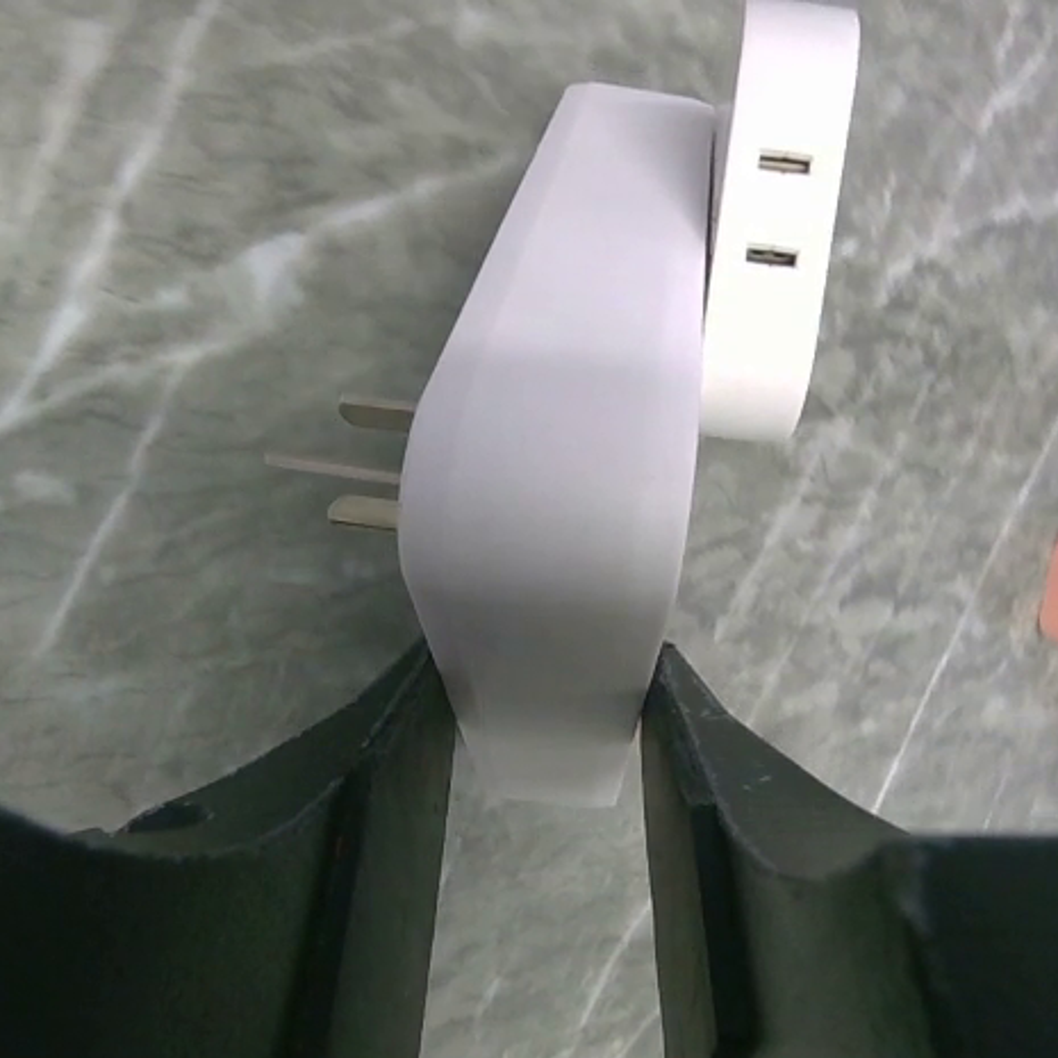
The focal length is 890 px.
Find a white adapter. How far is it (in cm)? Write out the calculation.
Pixel: (781, 158)
Edges: (715, 211), (832, 229)
Apparent span = √((832 - 715)² + (229 - 211)²) = 118 px
True span ≈ 1.6 cm
Depth = focal length × true span / apparent span = 890 × 1.6 / 118 = 12.1 cm
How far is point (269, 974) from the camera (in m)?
0.061
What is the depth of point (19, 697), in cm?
15.8
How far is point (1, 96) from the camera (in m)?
0.140
